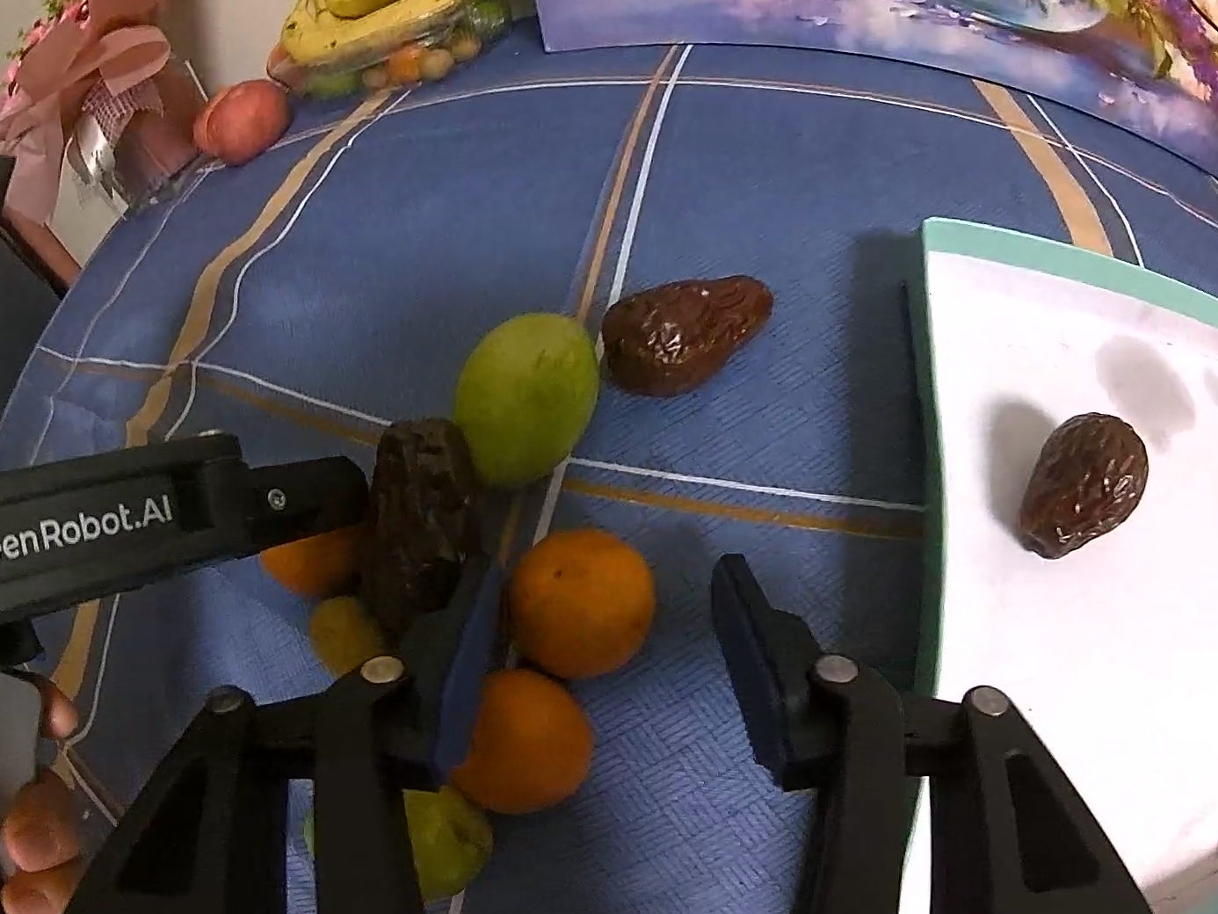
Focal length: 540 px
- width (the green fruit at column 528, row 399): 1.6 in.
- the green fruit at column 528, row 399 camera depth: 5.3 in.
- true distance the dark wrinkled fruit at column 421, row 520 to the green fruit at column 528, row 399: 1.6 in.
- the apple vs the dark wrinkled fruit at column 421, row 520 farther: The apple.
